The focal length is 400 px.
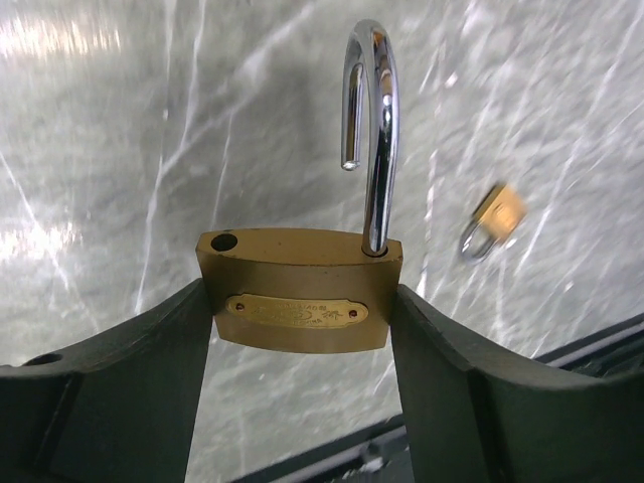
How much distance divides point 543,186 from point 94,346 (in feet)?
1.048

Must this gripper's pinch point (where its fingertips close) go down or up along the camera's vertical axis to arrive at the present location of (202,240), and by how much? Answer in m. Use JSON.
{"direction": "up", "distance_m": 0.019}

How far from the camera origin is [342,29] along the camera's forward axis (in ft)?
0.651

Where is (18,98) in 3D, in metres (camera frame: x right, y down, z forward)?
(-0.120, -0.058, 0.155)

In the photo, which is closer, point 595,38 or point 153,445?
point 153,445

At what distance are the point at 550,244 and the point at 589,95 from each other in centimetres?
11.9

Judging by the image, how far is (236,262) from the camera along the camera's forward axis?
0.125m

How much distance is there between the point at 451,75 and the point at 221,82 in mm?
137

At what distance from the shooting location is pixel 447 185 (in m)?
0.262

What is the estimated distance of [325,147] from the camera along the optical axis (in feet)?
0.711

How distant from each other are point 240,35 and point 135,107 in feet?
0.190

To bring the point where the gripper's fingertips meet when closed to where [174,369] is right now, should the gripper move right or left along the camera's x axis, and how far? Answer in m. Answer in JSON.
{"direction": "left", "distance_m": 0.033}

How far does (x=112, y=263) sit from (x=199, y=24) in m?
0.118

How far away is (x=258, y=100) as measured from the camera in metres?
0.193

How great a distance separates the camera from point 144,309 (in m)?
0.205

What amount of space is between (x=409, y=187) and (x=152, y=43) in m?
0.160

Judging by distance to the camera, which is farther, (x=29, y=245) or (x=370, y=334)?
(x=29, y=245)

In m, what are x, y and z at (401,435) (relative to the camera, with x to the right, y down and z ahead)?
(0.072, 0.169, 0.346)

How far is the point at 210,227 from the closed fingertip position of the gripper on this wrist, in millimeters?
80

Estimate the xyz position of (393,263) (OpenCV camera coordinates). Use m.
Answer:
(0.023, 0.006, 0.124)

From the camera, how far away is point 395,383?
1.018 ft

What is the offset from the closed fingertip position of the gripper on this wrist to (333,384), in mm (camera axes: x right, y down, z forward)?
(15, 83, 133)

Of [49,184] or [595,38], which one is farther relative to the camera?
[595,38]

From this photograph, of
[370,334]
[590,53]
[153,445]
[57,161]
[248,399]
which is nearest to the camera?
[153,445]

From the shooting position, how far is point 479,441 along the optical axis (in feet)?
0.209

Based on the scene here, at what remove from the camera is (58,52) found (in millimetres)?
155

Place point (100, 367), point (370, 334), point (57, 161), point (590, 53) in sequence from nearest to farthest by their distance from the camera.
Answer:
point (100, 367) < point (370, 334) < point (57, 161) < point (590, 53)
